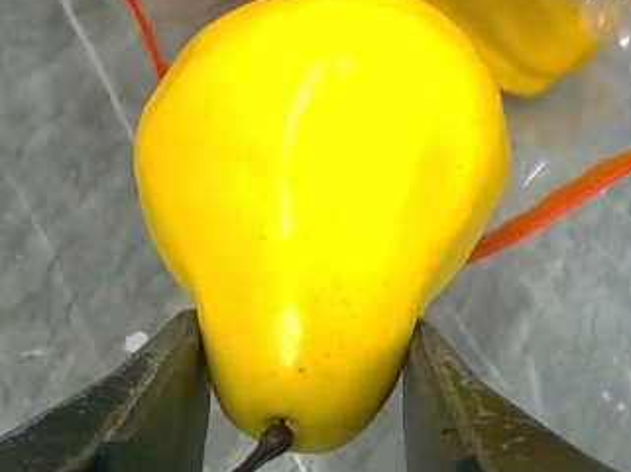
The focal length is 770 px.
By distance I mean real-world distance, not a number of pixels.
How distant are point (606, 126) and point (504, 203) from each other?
0.224 ft

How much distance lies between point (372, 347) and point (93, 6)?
208 millimetres

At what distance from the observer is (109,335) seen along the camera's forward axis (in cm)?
24.1

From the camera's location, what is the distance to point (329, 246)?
126 millimetres

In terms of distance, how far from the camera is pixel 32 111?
26.3 cm

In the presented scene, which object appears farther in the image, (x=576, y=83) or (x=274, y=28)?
(x=576, y=83)

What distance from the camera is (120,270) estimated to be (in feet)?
0.82

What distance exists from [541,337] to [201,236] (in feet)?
0.59

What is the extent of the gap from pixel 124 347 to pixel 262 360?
12.5cm

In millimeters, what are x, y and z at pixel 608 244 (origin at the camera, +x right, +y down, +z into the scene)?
(116, 4, 300)

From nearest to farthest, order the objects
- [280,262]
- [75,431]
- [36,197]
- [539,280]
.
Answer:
1. [75,431]
2. [280,262]
3. [36,197]
4. [539,280]

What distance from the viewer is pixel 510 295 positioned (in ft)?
0.92

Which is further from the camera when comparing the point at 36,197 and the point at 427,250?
the point at 36,197

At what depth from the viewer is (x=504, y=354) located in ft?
0.89

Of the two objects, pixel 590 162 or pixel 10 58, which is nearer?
pixel 10 58

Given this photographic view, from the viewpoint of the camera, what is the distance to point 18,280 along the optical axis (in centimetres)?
24.0

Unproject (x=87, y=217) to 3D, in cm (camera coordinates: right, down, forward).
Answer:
(-7.4, -0.6, 25.4)

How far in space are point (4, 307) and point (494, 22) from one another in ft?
0.64

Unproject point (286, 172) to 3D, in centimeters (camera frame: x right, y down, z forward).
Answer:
(-0.5, -1.0, 12.6)

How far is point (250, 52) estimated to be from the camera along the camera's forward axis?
13.1 centimetres

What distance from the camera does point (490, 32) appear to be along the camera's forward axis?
284 millimetres

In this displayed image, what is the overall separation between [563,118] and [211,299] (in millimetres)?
231

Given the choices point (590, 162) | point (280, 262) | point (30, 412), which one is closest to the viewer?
point (280, 262)
